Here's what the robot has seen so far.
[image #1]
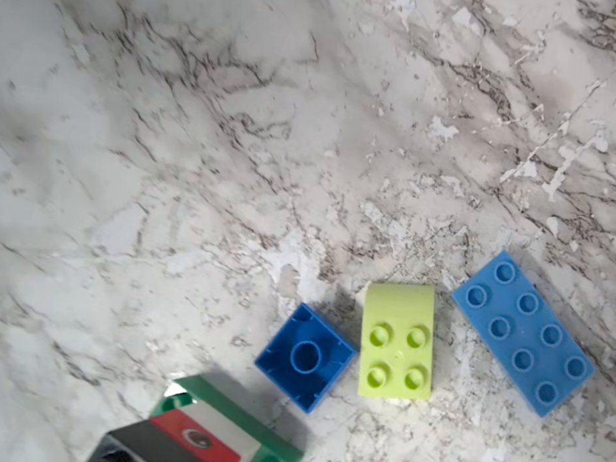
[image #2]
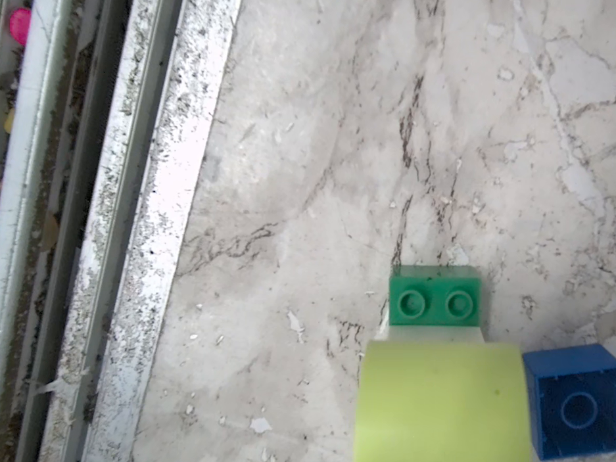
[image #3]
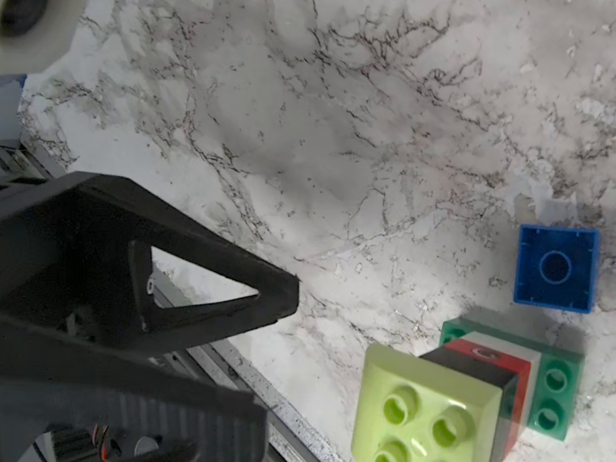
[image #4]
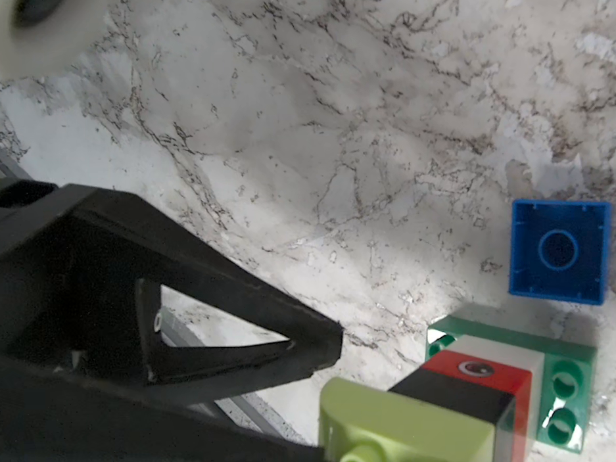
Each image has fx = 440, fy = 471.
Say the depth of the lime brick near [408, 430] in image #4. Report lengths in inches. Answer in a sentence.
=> The camera's distance to the lime brick near [408, 430] in image #4 comes out to 3.6 inches.
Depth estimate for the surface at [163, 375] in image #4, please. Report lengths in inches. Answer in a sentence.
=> The z-distance from the camera to the surface at [163, 375] in image #4 is 5.5 inches.
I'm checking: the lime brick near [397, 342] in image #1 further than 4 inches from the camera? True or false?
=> True.
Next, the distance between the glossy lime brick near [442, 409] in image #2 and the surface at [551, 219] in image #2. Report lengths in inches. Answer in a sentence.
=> As the crow flies, the glossy lime brick near [442, 409] in image #2 to the surface at [551, 219] in image #2 is 4.2 inches.
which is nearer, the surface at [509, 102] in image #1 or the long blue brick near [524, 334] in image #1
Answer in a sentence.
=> Depth-wise, of the surface at [509, 102] in image #1 and the long blue brick near [524, 334] in image #1, the nearer is the long blue brick near [524, 334] in image #1.
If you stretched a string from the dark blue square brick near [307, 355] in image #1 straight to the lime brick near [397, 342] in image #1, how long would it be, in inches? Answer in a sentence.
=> The dark blue square brick near [307, 355] in image #1 and the lime brick near [397, 342] in image #1 are 1.6 inches apart.
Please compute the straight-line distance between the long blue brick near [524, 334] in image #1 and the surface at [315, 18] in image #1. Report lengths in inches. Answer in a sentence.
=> Going straight from the long blue brick near [524, 334] in image #1 to the surface at [315, 18] in image #1 covers 7.4 inches.
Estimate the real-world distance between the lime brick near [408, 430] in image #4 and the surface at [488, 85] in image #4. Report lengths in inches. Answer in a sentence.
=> distance from the lime brick near [408, 430] in image #4 to the surface at [488, 85] in image #4 is roughly 5.2 inches
